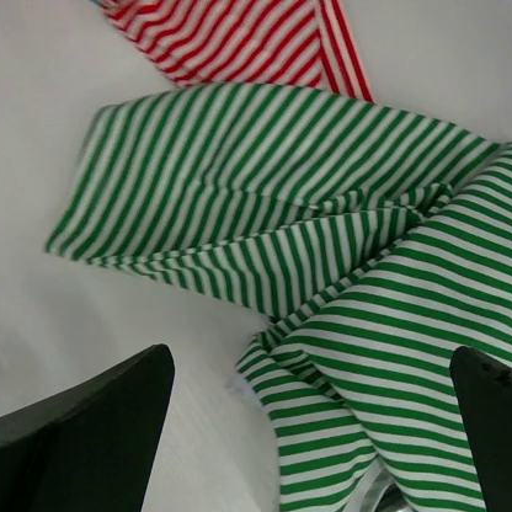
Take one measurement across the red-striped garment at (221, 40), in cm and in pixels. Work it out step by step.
Physical span ≈ 15.2 cm
Edges: (123, 33), (355, 50)
Span in the image = √((355 − 123)² + (50 − 33)²) = 233 px
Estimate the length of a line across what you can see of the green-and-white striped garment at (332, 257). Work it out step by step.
Physical span ≈ 22.2 cm
Edges: (280, 469), (371, 105)
Span in the image = √((371 − 280)² + (469 − 105)²) = 375 px
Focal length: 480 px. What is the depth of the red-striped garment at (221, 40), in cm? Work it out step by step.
Distance from the camera = focal length × physical span / span in the image = 480 × 15.2 / 233 = 31.3 cm
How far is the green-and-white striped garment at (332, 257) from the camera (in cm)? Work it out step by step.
Distance from the camera = focal length × physical span / span in the image = 480 × 22.2 / 375 = 28.4 cm
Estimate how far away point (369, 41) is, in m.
0.329
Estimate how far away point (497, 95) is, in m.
0.339
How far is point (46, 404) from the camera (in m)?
0.098
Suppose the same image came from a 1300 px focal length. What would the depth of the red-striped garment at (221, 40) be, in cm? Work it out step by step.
Distance from the camera = focal length × physical span / span in the image = 1300 × 15.2 / 233 = 84.8 cm
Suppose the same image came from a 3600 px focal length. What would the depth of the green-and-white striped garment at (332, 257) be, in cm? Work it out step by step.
Distance from the camera = focal length × physical span / span in the image = 3600 × 22.2 / 375 = 213.1 cm
